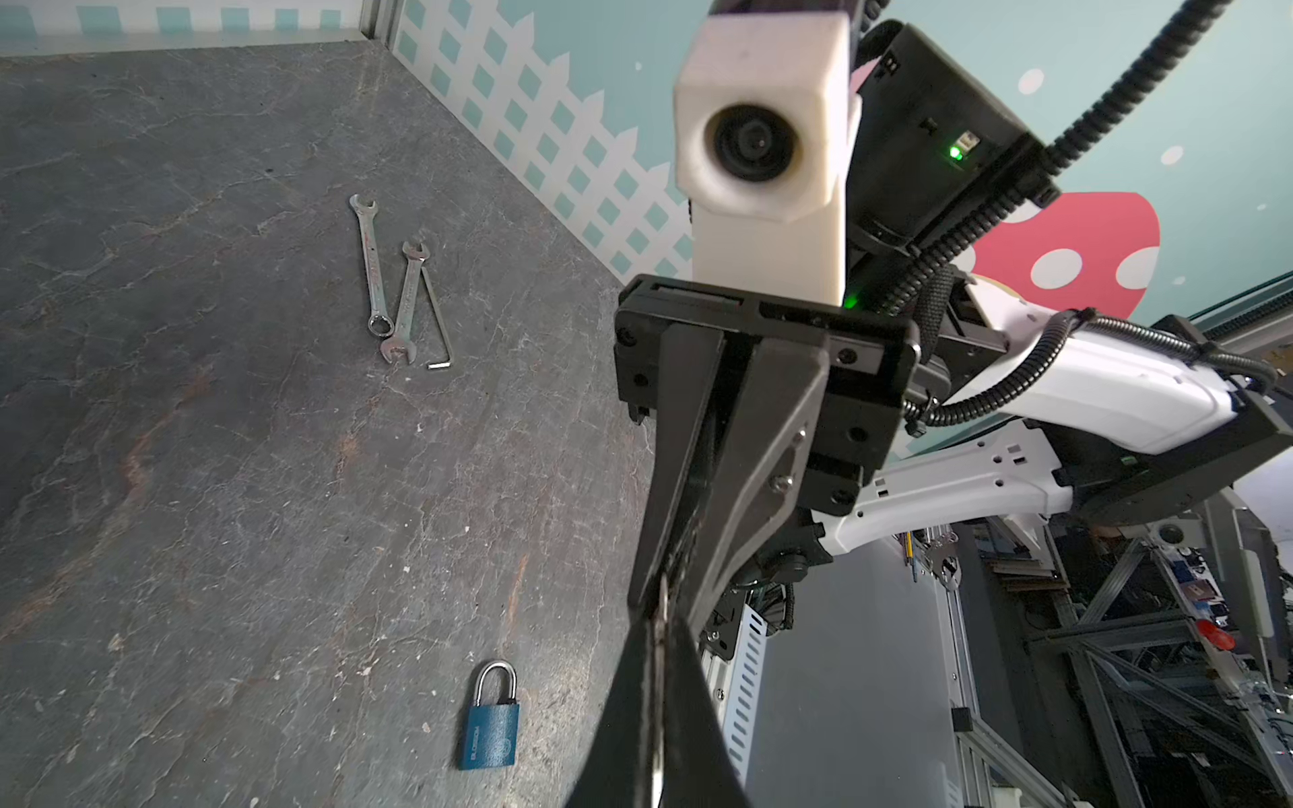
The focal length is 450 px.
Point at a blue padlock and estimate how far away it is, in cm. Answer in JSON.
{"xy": [491, 719], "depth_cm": 32.3}
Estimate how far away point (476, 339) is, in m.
0.48
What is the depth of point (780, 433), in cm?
11.8
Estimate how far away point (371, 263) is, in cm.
44.4
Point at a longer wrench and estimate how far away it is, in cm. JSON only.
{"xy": [379, 321], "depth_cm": 42.5}
